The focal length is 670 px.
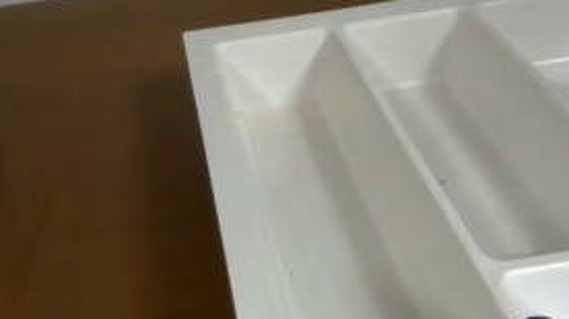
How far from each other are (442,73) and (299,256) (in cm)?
17.0

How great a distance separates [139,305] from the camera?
307 mm

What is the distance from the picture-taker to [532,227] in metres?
0.353

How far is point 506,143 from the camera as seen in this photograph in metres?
0.390

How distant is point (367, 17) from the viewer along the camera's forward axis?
0.413m

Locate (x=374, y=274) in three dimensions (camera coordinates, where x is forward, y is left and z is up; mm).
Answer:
(326, -41, -54)

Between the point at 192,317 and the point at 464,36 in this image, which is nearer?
the point at 192,317

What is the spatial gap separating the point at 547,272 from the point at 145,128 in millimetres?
248

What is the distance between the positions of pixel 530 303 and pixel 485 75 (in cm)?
17.3

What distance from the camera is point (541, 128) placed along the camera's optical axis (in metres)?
0.362

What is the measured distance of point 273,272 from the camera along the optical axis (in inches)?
10.15

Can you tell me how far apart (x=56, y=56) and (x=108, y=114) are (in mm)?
102

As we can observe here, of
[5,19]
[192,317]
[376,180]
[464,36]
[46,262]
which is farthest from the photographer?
[5,19]

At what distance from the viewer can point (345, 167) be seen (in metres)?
0.386

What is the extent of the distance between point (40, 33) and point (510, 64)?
35.7 cm

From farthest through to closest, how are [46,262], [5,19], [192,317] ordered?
[5,19] → [46,262] → [192,317]

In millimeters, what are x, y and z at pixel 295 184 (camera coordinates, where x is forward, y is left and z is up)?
(377, -5, -13)

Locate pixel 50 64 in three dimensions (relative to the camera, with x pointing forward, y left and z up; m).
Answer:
(0.485, 0.177, 0.071)

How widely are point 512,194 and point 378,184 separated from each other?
0.246ft

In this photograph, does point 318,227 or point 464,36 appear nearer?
point 318,227

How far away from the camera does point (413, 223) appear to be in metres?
0.319

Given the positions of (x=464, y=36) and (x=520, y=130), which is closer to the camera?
(x=520, y=130)

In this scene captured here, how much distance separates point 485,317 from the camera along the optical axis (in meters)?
0.271
